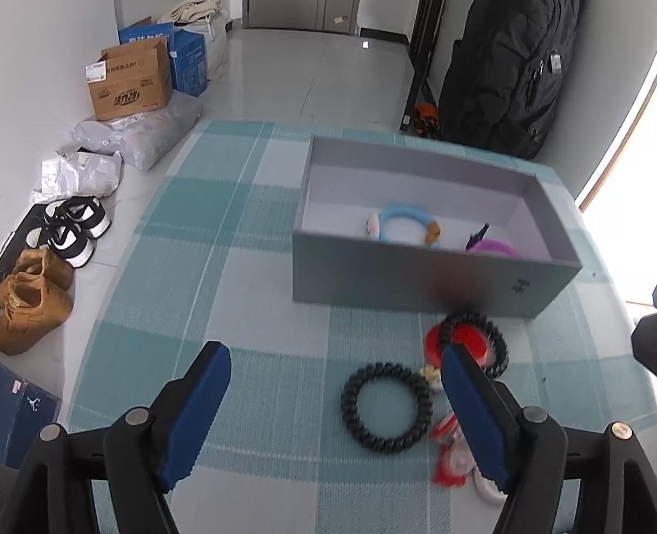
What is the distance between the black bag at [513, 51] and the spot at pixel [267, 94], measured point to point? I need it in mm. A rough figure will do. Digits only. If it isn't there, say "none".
1109

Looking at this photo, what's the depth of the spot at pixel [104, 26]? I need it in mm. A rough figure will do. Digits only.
734

